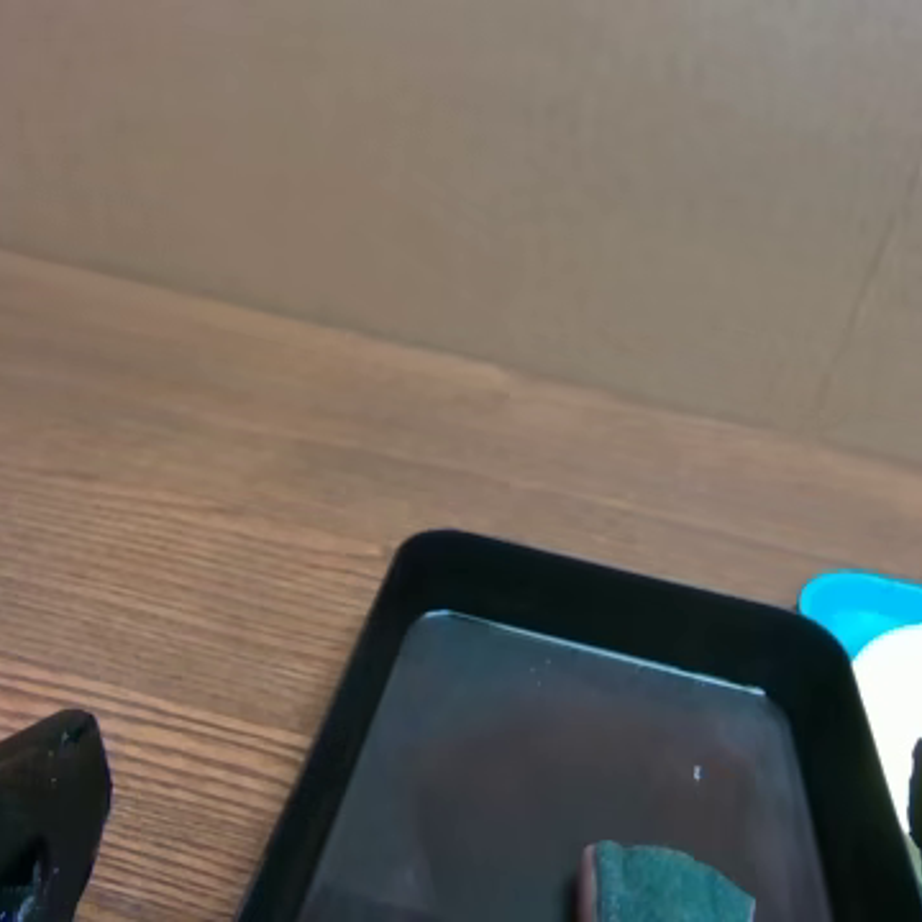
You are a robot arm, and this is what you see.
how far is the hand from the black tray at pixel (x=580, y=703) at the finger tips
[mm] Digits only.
255
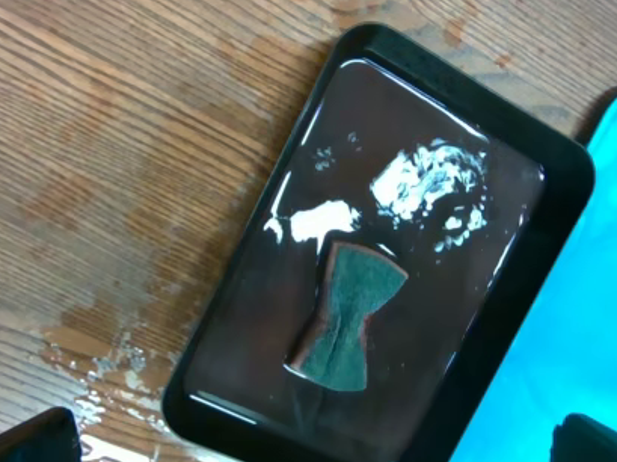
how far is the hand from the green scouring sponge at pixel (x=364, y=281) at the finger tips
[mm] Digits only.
217
